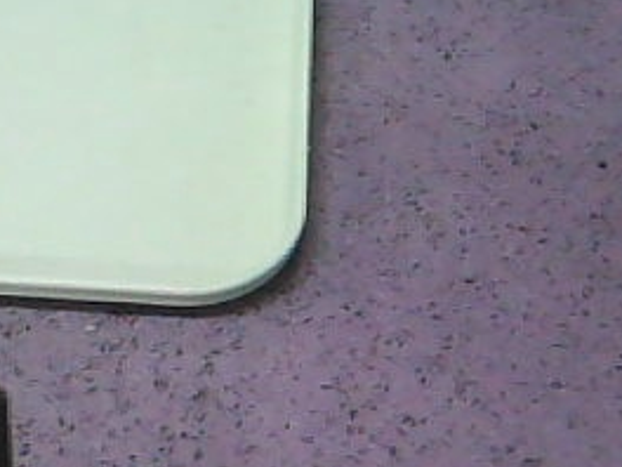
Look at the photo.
[request] depth from camera for the spot at (x=31, y=57)
(in cm) Use a full sentence.
[reply] From where the picture was taken, the spot at (x=31, y=57) is about 40 cm away.
[request] What's the depth of the spot at (x=552, y=251) in this frame? (in cm) Use a full sentence.
[reply] The camera sees the spot at (x=552, y=251) at a depth of 36 cm.
[request] How much distance separates the camera from the spot at (x=67, y=343)? (in cm) Use a full sentence.
[reply] Seen from the camera, the spot at (x=67, y=343) lies at a depth of 32 cm.
[request] Find the real distance, not the image one, between the spot at (x=67, y=343) and the spot at (x=36, y=399). (in cm) Use a full sentence.
[reply] The straight-line distance between the spot at (x=67, y=343) and the spot at (x=36, y=399) is 2 cm.
[request] What's the camera depth reading for the spot at (x=404, y=404)? (in cm) Use a full sentence.
[reply] The spot at (x=404, y=404) is at a depth of 32 cm.
